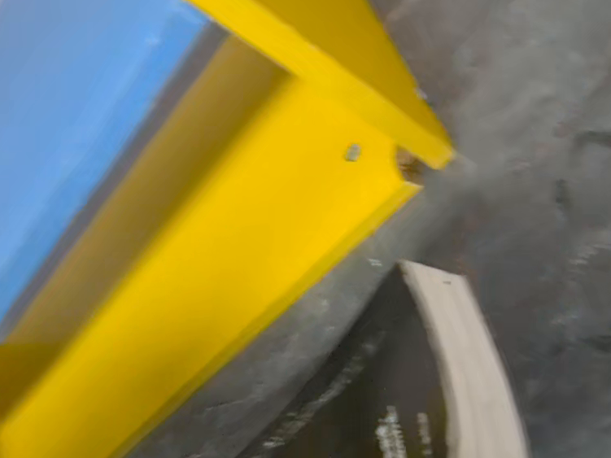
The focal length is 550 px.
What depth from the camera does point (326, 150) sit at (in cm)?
30.2

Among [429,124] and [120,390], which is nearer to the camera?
[429,124]

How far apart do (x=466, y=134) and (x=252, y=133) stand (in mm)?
148

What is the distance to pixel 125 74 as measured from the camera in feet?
0.587

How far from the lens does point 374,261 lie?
0.274 m

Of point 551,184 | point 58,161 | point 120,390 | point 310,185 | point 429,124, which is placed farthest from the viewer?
point 120,390

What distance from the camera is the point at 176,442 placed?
35.3 cm

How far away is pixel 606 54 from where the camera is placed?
217 millimetres

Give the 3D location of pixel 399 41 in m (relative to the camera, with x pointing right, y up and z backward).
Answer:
(0.052, 0.094, -0.300)

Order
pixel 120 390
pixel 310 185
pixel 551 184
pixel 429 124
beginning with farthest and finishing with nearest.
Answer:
pixel 120 390 > pixel 310 185 > pixel 429 124 > pixel 551 184

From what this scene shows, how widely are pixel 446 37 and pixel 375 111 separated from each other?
0.085 meters

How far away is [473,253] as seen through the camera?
23.6 centimetres

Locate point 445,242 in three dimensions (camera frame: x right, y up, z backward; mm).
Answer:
(65, -6, -247)

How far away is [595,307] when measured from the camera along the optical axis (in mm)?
196

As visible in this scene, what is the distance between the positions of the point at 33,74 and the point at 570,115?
0.227 meters

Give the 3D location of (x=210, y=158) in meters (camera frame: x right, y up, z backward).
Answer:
(-0.064, 0.045, -0.385)

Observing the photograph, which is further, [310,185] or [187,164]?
[187,164]

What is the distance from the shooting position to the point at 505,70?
248 millimetres

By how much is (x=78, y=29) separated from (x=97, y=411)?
0.952 ft

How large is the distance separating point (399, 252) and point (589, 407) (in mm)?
106

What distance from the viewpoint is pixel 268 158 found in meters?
0.336

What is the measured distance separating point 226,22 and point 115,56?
0.039 metres

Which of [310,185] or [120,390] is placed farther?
[120,390]
